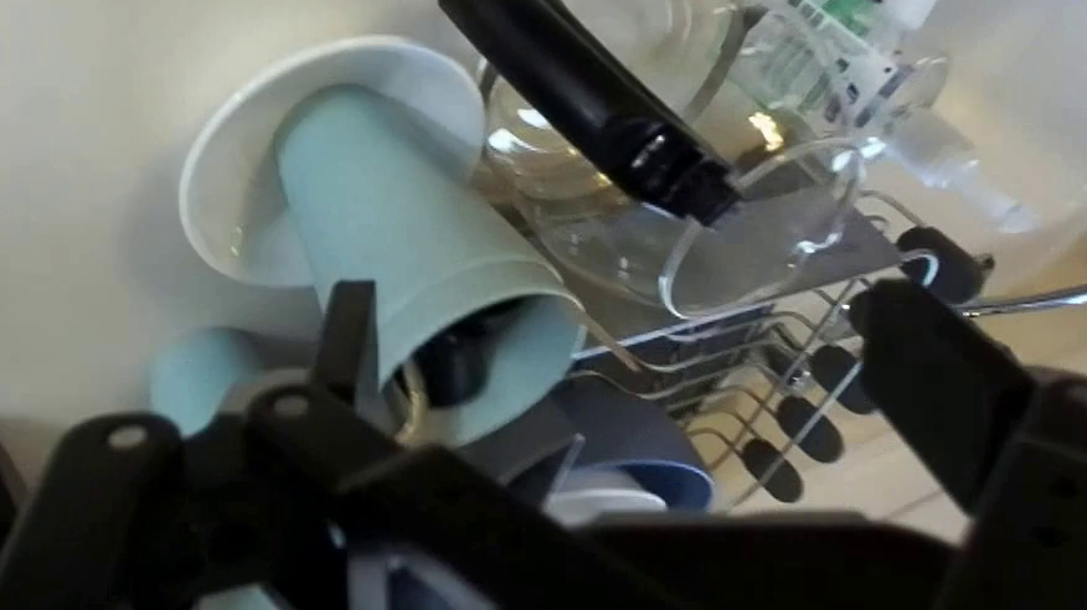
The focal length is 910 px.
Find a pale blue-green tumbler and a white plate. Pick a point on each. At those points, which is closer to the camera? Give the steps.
Pale blue-green tumbler: at (400, 229), depth ≈ 33.0 cm
White plate: at (240, 229), depth ≈ 43.6 cm
Compare the depths: 33.0 < 43.6
Answer: pale blue-green tumbler
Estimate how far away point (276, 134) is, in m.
0.403
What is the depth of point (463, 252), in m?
0.322
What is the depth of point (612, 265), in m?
0.450
